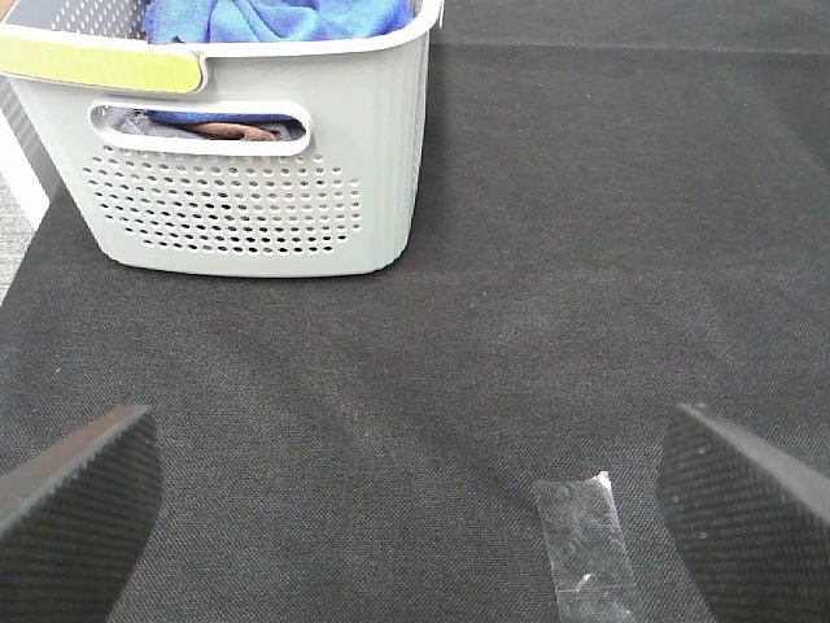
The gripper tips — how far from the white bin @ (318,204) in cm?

30.4 cm.

